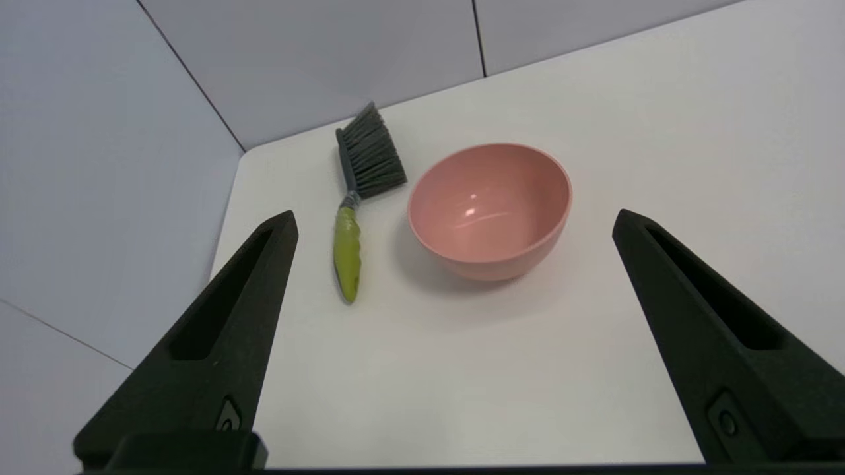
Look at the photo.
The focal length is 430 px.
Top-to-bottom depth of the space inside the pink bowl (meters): 0.064m
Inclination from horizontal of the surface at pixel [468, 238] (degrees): 19°
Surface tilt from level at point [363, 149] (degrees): 16°
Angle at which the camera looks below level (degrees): 47°
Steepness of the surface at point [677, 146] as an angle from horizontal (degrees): 0°
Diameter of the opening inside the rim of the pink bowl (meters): 0.141m
